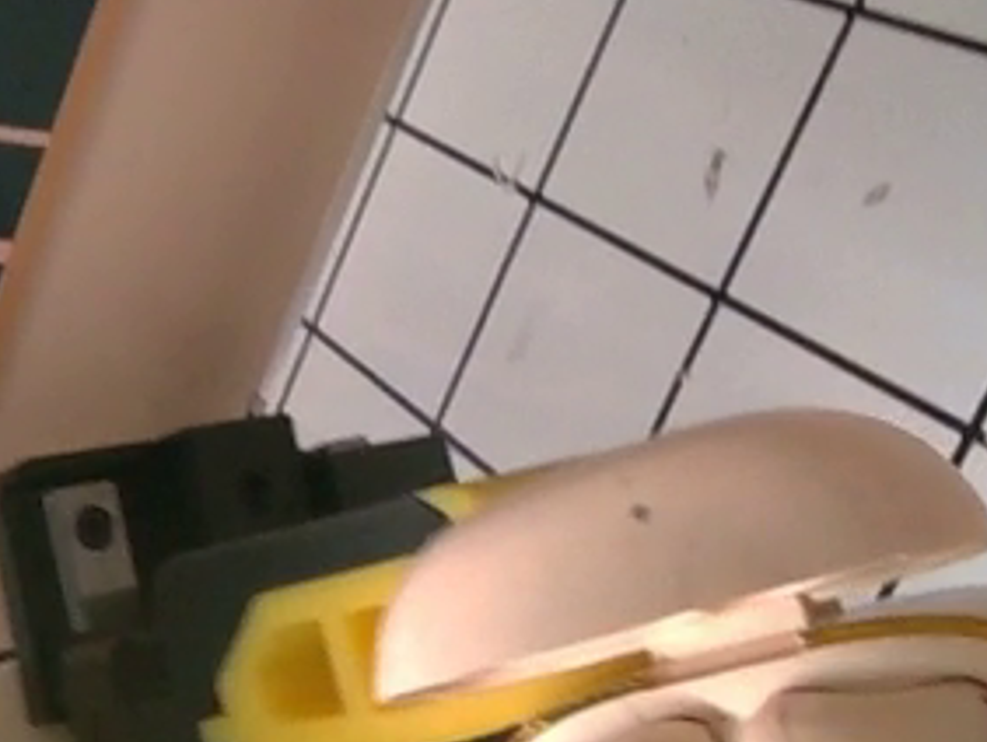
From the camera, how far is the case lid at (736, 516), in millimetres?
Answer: 96
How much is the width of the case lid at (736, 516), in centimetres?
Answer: 1.3
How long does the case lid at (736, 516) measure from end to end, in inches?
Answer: 1.8
